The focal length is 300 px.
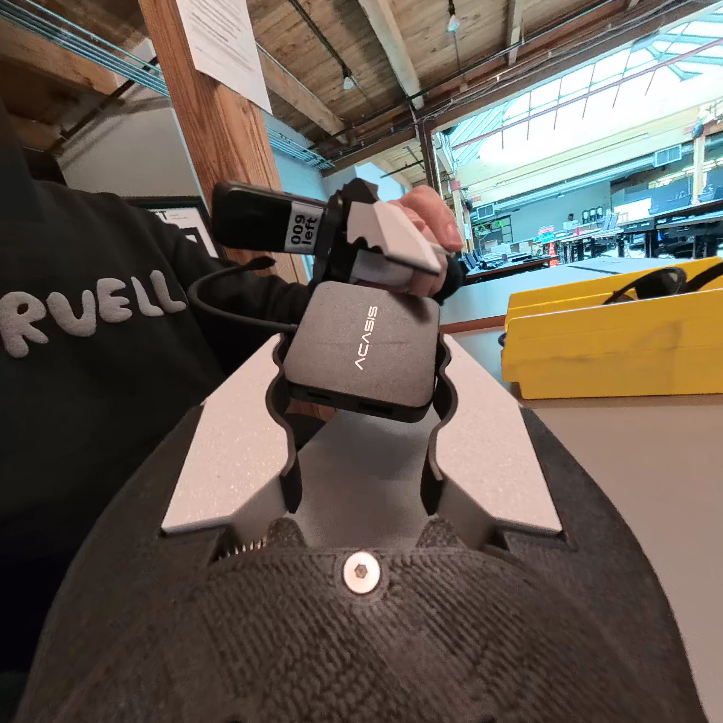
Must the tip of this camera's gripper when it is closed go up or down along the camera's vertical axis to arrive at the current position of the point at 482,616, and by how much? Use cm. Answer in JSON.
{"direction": "down", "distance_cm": 5.2}

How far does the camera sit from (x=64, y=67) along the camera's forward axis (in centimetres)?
257.1

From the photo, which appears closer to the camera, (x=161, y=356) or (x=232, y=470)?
(x=232, y=470)

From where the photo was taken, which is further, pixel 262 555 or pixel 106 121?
pixel 106 121

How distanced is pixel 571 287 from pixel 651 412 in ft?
0.813

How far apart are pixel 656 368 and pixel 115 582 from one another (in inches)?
16.21

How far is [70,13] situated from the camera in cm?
235.6

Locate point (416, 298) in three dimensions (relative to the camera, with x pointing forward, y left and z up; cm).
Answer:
(14.2, -2.6, 3.0)

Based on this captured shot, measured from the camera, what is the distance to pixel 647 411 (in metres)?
0.287

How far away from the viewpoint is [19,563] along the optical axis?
0.207 meters

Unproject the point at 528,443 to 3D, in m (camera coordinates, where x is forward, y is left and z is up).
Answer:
(0.078, -0.043, -0.021)

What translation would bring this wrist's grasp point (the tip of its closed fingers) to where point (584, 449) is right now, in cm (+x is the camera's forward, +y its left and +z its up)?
(10.4, -18.9, -8.9)

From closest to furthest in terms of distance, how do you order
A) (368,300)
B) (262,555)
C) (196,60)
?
(262,555) < (368,300) < (196,60)

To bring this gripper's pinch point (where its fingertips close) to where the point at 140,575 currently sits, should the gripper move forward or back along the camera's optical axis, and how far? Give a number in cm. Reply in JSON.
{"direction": "back", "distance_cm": 10.0}

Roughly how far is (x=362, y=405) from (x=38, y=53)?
13.900ft

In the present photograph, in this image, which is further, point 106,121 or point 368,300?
point 106,121

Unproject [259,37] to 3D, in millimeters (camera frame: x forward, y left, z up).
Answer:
(3029, 1017, 3235)

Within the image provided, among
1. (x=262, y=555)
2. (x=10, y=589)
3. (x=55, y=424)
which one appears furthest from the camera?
(x=55, y=424)

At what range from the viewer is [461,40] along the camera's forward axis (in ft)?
11.942

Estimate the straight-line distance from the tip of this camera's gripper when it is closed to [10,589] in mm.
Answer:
291

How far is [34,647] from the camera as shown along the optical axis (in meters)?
0.211

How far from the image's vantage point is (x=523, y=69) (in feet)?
12.765

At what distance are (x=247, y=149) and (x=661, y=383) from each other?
1017 millimetres

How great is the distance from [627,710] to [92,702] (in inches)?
2.61

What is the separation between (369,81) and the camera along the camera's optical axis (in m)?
3.992

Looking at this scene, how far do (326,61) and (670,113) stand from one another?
5.227 m

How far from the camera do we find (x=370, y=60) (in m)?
3.645
